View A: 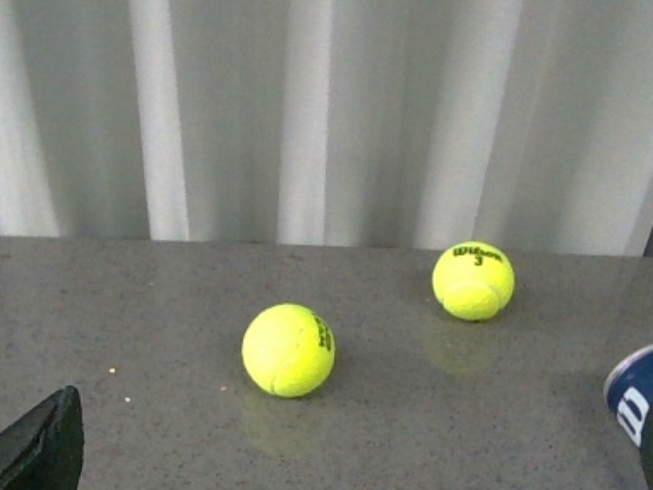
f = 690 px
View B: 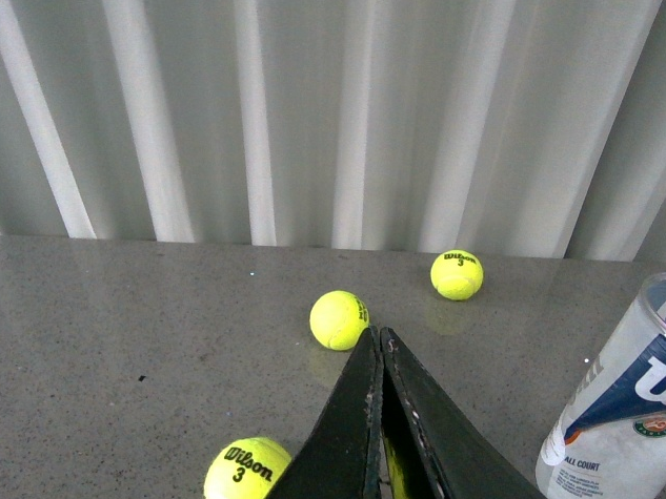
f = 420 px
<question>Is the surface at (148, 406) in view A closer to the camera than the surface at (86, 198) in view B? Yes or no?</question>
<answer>Yes.</answer>
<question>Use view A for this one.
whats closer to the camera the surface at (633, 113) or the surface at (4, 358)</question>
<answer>The surface at (4, 358).</answer>
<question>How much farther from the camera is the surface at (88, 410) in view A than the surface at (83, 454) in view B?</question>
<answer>4.5 inches.</answer>
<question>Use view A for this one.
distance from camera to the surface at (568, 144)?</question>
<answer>~27.4 inches.</answer>
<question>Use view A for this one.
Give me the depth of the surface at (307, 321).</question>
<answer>~19.1 inches.</answer>
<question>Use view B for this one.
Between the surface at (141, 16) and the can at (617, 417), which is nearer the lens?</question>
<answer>The can at (617, 417).</answer>
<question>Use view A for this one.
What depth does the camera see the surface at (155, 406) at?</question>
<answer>~18.9 inches.</answer>
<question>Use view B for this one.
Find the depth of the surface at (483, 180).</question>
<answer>~24.9 inches.</answer>
